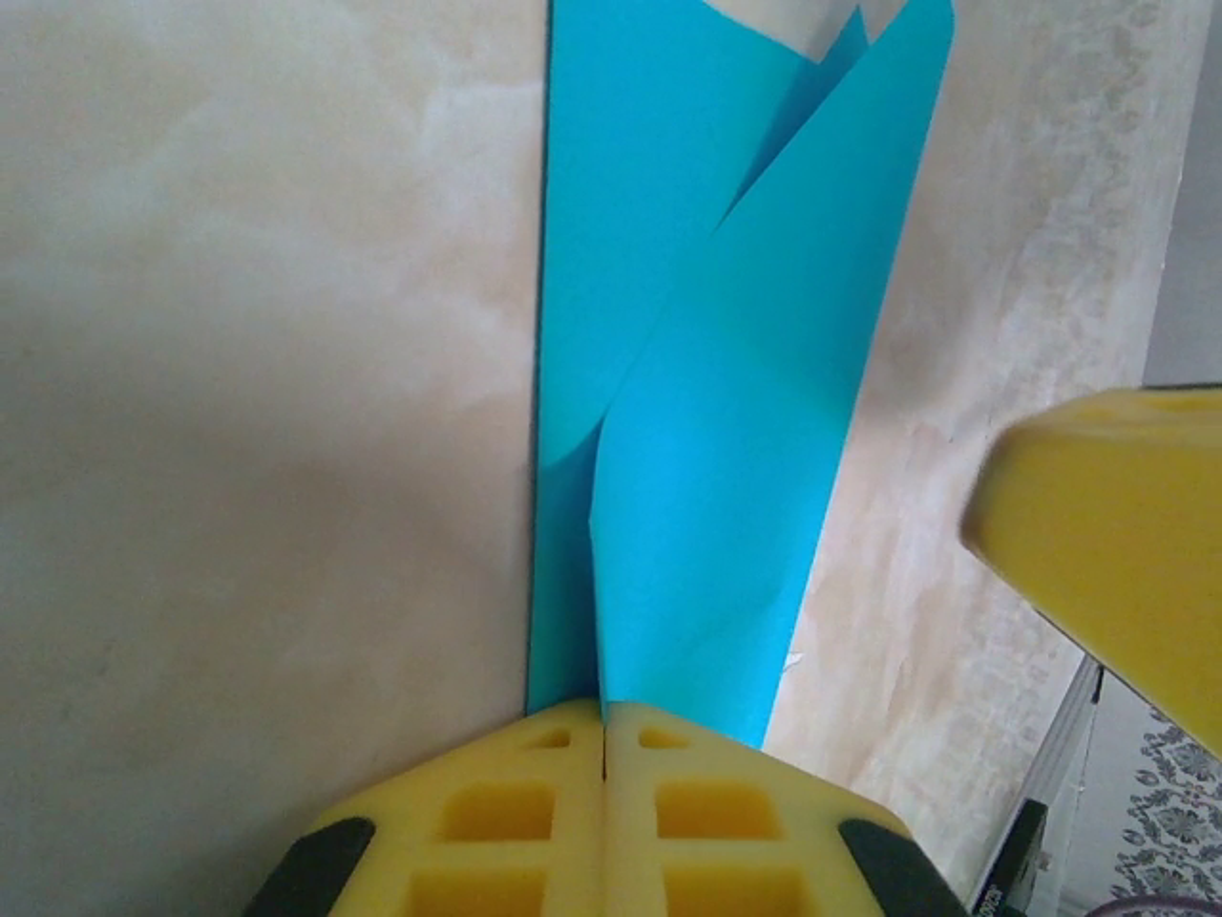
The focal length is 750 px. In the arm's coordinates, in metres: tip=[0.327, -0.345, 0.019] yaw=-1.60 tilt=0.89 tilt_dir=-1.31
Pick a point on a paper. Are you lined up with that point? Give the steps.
Paper: pixel (726, 423)
Going straight down, the gripper lands at: (582, 728)
Offset right in the picture ≈ 0.023 m
Offset up in the picture ≈ 0.037 m
Picture right, in the arm's axes = (cos(yaw), sin(yaw)) = (cos(-1.60), sin(-1.60)) = (-0.029, -1.000)
Picture up, in the arm's axes = (-sin(yaw), cos(yaw)) = (1.000, -0.029)
Move = offset right × picture right + offset up × picture up = 0.023 × (-0.029, -1.000) + 0.037 × (1.000, -0.029) = (0.036, -0.024) m
Target = tip + move = (0.327, -0.345) + (0.036, -0.024) = (0.363, -0.369) m
Distance to move = √(0.036² + (-0.024)²) = 0.043 m
Lined up (within 0.02 m)? 0.043 ≥ 0.02, so no
